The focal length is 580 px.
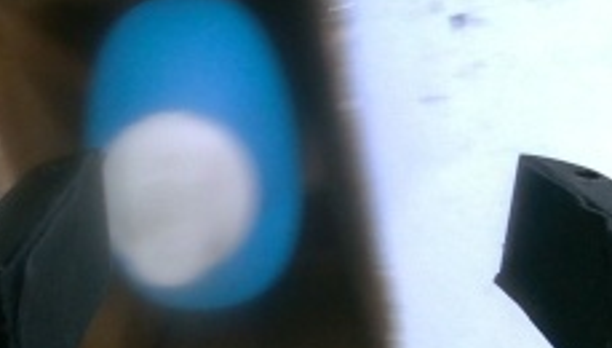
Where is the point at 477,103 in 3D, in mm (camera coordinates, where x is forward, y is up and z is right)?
(307, 36, 87)

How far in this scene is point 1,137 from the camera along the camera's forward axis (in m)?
0.148

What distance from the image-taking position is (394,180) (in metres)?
0.310

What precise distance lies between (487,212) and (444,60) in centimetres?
8.3

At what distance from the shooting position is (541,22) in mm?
303

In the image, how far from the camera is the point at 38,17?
186 mm

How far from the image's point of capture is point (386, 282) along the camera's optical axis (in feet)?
1.041

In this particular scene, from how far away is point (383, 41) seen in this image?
0.986 feet

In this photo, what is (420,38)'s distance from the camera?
0.988ft

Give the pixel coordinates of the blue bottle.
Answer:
(199,148)

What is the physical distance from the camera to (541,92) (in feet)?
1.010

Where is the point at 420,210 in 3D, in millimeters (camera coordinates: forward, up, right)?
(313, -19, 59)

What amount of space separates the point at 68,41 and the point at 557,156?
244mm

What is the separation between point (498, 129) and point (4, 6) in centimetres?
23.9
